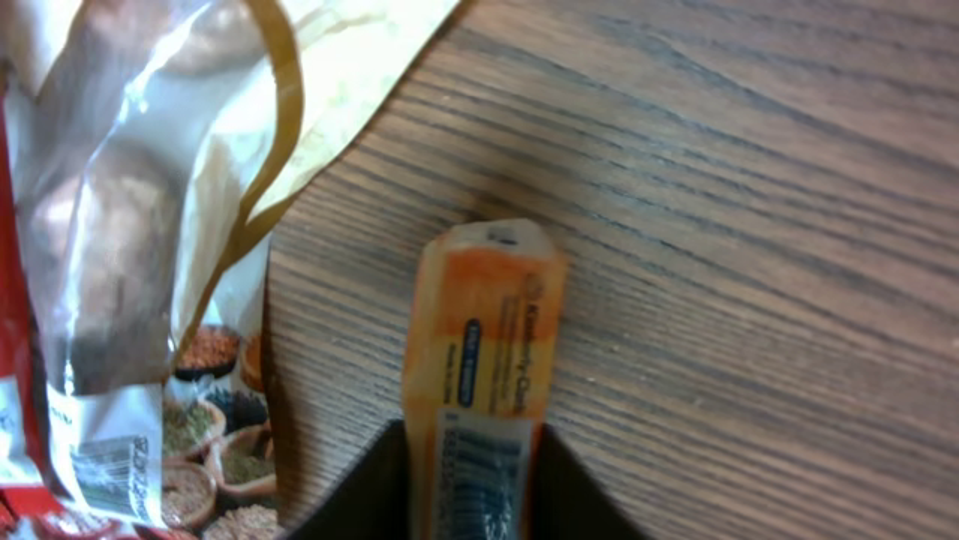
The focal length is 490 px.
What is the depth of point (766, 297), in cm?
12.2
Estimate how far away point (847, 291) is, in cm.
12.0
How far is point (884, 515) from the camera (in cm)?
12.6
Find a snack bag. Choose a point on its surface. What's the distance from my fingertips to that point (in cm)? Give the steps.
Where the fingertips would meet: at (474, 446), depth ~ 9.5 cm
Snack bag: at (477, 368), depth ~ 7.5 cm
Ahead = object depth - fingertip depth = 7.5 - 9.5 = -2.0 cm
Right of the fingertips ~ 0.0 cm
Down from the fingertips ~ -1.9 cm
Total distance = sqrt(ahead**2 + right**2 + down**2) = sqrt((-2.0)**2 + 0.0**2 + (-1.9)**2) = 2.8 cm
